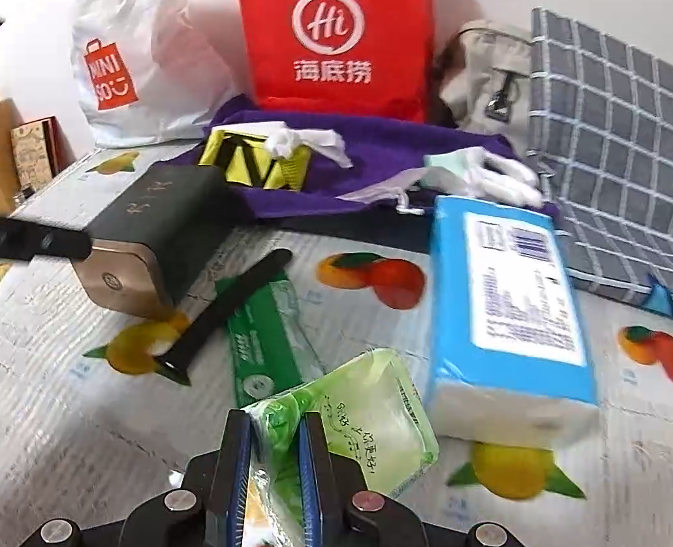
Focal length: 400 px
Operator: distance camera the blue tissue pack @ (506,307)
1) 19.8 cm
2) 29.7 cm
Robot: 1
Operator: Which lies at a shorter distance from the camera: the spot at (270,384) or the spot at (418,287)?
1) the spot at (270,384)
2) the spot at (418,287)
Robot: 1
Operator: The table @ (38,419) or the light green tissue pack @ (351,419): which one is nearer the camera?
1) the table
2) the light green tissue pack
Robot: 2
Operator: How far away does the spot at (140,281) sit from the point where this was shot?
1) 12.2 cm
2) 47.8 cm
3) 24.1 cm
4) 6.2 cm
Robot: 3
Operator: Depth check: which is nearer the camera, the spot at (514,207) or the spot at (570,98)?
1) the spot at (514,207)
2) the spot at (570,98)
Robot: 1
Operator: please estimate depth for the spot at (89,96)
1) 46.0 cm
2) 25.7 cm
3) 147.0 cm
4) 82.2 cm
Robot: 1
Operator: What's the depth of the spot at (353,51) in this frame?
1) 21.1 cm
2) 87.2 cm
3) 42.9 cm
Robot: 3
